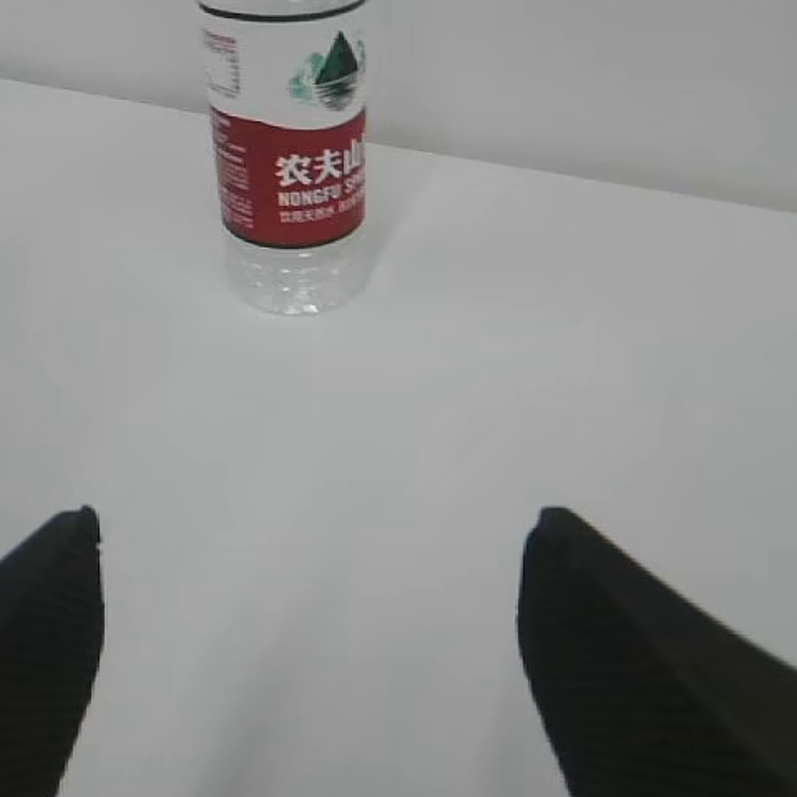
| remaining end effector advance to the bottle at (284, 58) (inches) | 8 |
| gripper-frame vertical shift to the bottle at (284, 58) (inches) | up: 2 |
